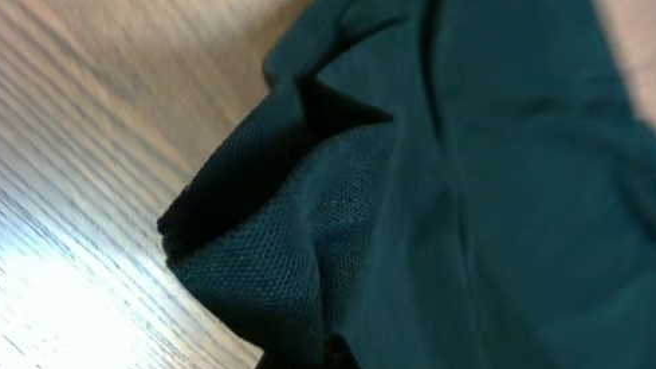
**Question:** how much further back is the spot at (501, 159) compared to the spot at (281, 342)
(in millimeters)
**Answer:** 233

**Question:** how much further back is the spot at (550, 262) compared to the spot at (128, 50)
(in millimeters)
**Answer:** 112

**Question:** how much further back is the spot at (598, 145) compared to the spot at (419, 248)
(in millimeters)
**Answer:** 46

